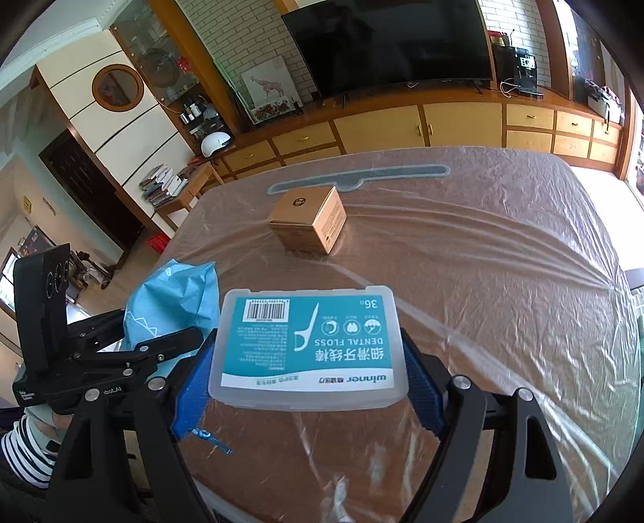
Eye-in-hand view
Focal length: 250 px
Camera distance of point (439, 340)? I need it in centimetres. No need to be exact. 16 centimetres.
From the camera's point of view, how much farther is point (275, 211) than point (239, 342)? I need it in centimetres. No need to be exact. 15 centimetres.
Please tell me the depth of point (321, 368) as seen from the camera. I need it in centimetres. No need to be exact. 9 centimetres.
Camera distance of the bag near (173, 302)? I need it in centimetres. No need to be exact. 16 centimetres.
Checking: how far is point (286, 103) from my camera right now? I need it in centimetres. No need to be exact. 154 centimetres.
Give me the depth of point (147, 367). I need it in centimetres. No need to be exact. 12 centimetres.
